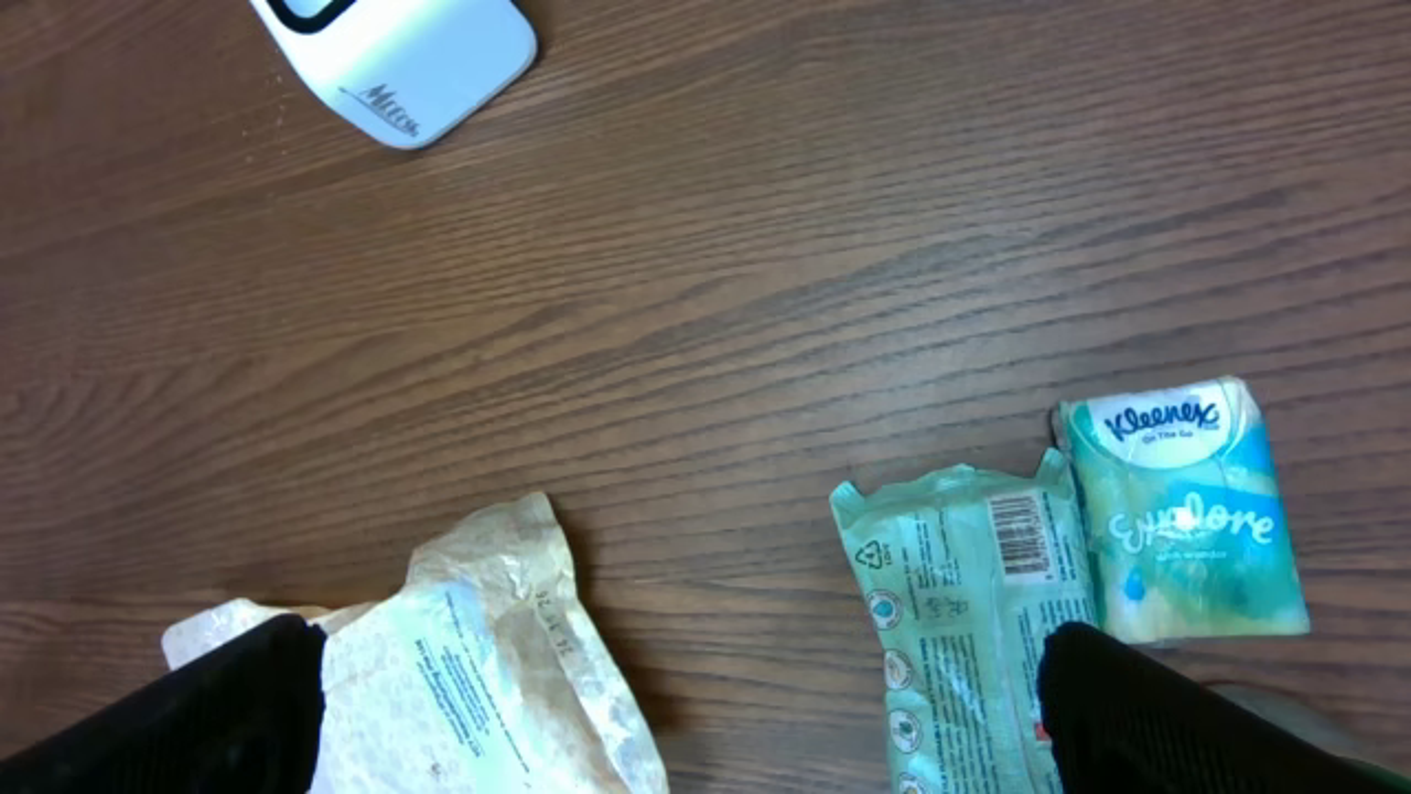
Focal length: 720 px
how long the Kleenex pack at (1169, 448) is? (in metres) 0.071 m
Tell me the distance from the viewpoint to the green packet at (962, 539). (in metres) 0.232 m
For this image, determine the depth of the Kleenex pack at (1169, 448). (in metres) 0.209 m
